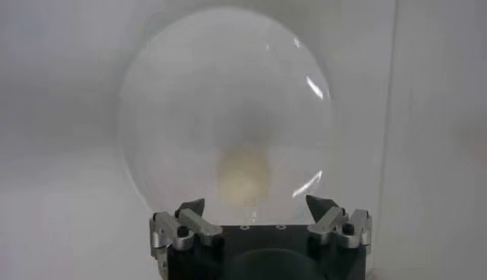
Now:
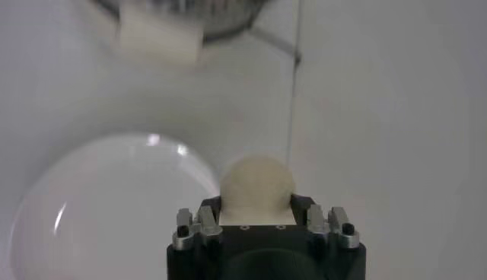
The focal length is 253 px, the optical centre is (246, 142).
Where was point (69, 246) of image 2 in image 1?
[177, 133]
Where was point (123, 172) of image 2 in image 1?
[225, 51]
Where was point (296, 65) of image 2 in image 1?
out of view
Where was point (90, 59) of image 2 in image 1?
out of view
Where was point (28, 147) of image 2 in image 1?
[125, 15]
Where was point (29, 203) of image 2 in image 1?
[134, 78]
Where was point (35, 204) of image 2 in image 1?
[140, 79]
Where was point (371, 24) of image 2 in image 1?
out of view
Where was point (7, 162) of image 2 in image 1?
[107, 31]
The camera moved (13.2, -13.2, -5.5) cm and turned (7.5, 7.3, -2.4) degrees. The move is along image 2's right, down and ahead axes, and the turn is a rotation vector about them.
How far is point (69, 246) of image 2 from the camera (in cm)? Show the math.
Same point in image 1: (177, 133)
Lens distortion: small
With the camera's turn undone = (177, 133) rotated by (-7.5, -7.3, 2.4) degrees = (140, 163)
Disparity in y = 163 - 246 = -83 px
Pixels from centre = 163 - 142 = 21 px
Depth = (focal length * move down - pixels from centre * move ahead) / disparity = (253 * (-13.2) - 21 * (-5.5)) / (-83) = (-3339.6 - (-115.5)) / (-83) = -3224.1 / (-83) = 38.8 cm
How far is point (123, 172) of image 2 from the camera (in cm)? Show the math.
Same point in image 1: (225, 51)
Lens distortion: small
With the camera's turn undone = (225, 51) rotated by (-7.5, -7.3, 2.4) degrees = (197, 84)
Disparity in y = 84 - 172 = -88 px
Pixels from centre = 84 - 142 = -58 px
Depth = (focal length * move down - pixels from centre * move ahead) / disparity = (253 * (-13.2) - (-58) * (-5.5)) / (-88) = (-3339.6 - 319) / (-88) = -3658.6 / (-88) = 41.6 cm
